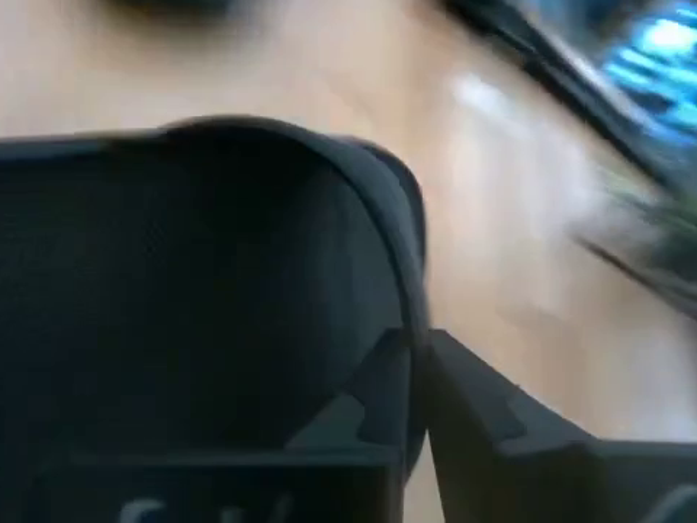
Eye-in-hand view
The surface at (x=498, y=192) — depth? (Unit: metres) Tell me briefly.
Close to 0.355m.

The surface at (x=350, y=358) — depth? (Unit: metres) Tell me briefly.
Close to 0.193m.

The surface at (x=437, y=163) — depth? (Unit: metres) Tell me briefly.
Close to 0.323m.

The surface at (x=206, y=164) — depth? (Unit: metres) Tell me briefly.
Close to 0.182m.

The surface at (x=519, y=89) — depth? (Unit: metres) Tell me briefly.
Close to 0.467m.

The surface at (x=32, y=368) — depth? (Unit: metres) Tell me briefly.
Close to 0.138m.

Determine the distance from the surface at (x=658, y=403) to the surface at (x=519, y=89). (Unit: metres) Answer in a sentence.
I get 0.315m.

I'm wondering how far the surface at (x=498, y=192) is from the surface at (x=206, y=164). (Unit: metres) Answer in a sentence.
It's about 0.242m.

